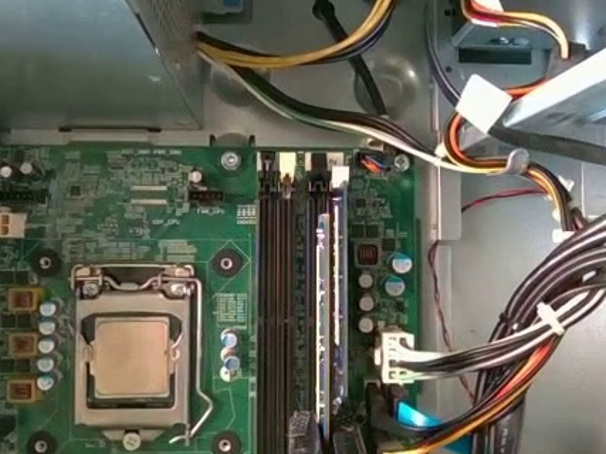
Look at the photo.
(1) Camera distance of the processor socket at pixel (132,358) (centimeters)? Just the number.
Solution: 22.7
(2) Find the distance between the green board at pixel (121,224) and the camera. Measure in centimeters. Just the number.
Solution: 23.4
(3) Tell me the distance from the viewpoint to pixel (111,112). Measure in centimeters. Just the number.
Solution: 21.7
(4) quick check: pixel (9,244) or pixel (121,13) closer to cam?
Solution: pixel (121,13)
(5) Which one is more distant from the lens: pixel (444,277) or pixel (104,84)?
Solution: pixel (444,277)
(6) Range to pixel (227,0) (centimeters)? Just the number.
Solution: 25.1
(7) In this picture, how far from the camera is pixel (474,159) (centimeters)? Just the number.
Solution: 22.5
